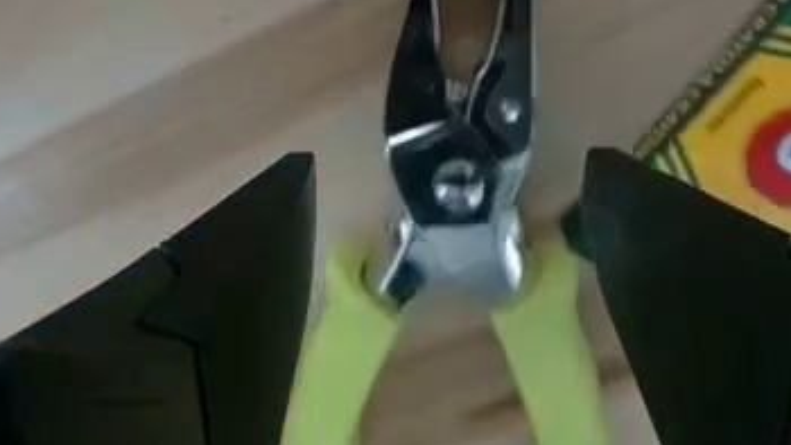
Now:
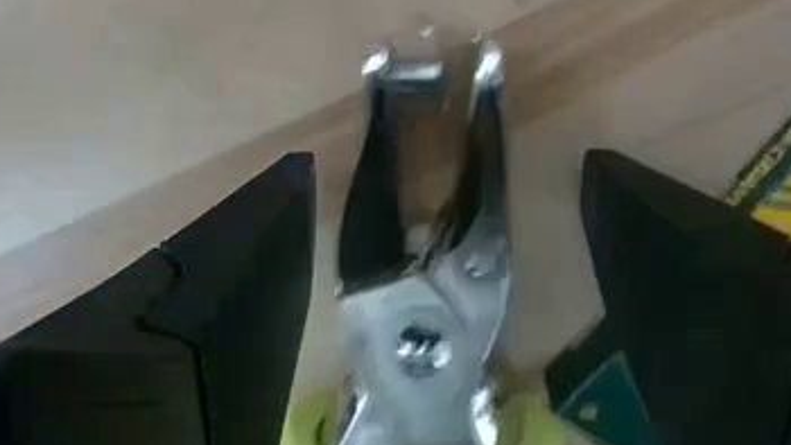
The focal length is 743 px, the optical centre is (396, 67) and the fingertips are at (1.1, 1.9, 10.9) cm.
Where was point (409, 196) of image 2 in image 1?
[448, 54]
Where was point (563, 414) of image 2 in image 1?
[580, 251]
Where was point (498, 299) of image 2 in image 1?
[526, 144]
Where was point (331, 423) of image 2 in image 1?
[373, 263]
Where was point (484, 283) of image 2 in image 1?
[515, 129]
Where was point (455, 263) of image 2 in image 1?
[488, 111]
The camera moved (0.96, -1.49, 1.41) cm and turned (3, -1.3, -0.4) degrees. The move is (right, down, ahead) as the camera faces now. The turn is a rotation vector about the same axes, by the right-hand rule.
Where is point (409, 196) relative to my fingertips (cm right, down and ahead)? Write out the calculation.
Match in image 1: (448, 54)
Lens distortion: small
Corrected for the turn = (448, 54) rotated by (-3, 1.3, 0.4) degrees = (465, 93)
Disparity in y = 93 - 196 = -103 px
Pixels from centre = 93 - 67 = 26 px
Depth = (focal length * move down - pixels from centre * move ahead) / disparity = (743 * (-1.49) - 26 * 1.41) / (-103) = (-1107.07 - 36.66) / (-103) = -1143.73 / (-103) = 11.1 cm
Right of the camera = (x - centre x) * depth / focal length = (409 - 396) * 11.1 / 743 = 0.2 cm
Down from the camera = (y - centre y) * depth / focal length = (196 - 67) * 11.1 / 743 = 1.9 cm
Offset = (right, down, depth) - fingertips = (0.2, 1.9, 11.1) - (1.1, 1.9, 10.9) = (-0.9, 0.0, 0.2) cm
Between the fingers? yes
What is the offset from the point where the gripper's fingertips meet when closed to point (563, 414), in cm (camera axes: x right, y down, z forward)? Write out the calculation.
Match in image 1: (580, 251)
Lens distortion: small
Corrected for the turn = (580, 251) rotated by (-3, 1.3, 0.4) degrees = (599, 295)
Disparity in y = 295 - 414 = -119 px
Pixels from centre = 295 - 67 = 228 px
Depth = (focal length * move down - pixels from centre * move ahead) / disparity = (743 * (-1.49) - 228 * 1.41) / (-119) = (-1107.07 - 321.48) / (-119) = -1428.55 / (-119) = 12.0 cm
Right of the camera = (x - centre x) * depth / focal length = (563 - 396) * 12.0 / 743 = 2.7 cm
Down from the camera = (y - centre y) * depth / focal length = (414 - 67) * 12.0 / 743 = 5.6 cm
Offset = (right, down, depth) - fingertips = (2.7, 5.6, 12.0) - (1.1, 1.9, 10.9) = (1.6, 3.7, 1.1) cm
Between the fingers? no
